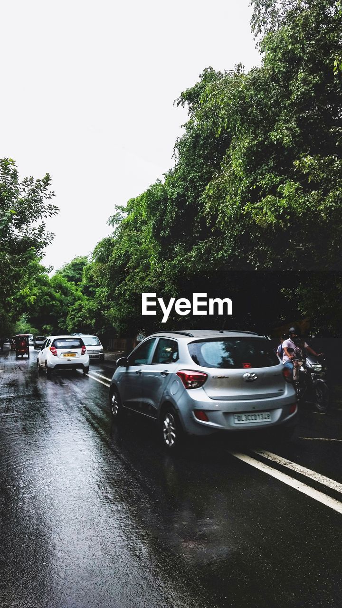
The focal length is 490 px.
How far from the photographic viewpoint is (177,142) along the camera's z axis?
2039cm

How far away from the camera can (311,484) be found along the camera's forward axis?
505 cm

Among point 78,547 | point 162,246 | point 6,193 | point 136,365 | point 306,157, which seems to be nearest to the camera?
point 78,547

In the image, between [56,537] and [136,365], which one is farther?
[136,365]

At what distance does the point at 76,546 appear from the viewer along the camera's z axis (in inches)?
150

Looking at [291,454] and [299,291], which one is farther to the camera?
[299,291]

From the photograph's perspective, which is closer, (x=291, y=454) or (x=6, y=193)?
(x=291, y=454)

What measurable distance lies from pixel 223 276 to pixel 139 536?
45.4ft

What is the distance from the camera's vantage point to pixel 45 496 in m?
5.02

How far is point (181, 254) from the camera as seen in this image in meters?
18.3

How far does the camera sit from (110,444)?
718cm

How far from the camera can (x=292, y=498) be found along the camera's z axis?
4.68m

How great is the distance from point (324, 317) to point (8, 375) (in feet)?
46.3

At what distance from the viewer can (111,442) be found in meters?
7.27

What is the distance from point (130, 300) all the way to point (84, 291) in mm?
28375

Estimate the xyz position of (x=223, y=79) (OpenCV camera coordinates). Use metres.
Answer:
(1.62, -7.02, 15.25)

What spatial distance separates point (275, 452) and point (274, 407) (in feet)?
2.11

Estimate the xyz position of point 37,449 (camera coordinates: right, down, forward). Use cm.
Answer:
(-192, 208, 701)

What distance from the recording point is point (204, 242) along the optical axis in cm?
1698

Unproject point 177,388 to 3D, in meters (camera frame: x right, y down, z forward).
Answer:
(0.09, 1.11, 6.38)

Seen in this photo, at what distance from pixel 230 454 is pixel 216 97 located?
34.3 ft

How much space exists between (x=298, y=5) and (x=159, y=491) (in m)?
13.0

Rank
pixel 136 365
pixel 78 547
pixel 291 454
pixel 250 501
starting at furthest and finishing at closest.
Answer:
pixel 136 365 > pixel 291 454 > pixel 250 501 > pixel 78 547
